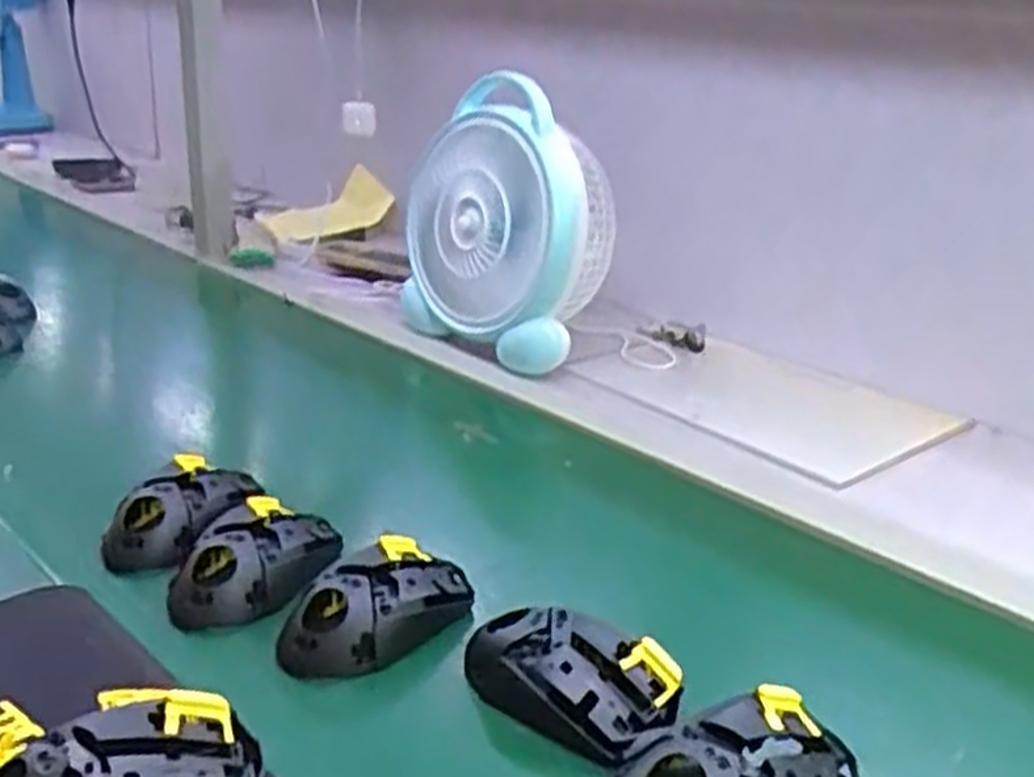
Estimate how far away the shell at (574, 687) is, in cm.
50.2
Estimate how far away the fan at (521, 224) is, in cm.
95.4
